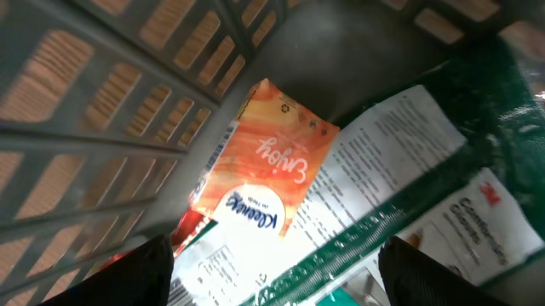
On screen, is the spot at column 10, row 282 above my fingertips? No.
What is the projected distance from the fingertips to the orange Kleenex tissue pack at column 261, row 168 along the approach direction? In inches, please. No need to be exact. 2 inches ahead.
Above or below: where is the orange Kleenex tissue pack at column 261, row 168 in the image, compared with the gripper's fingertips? In the image, the orange Kleenex tissue pack at column 261, row 168 is above the gripper's fingertips.
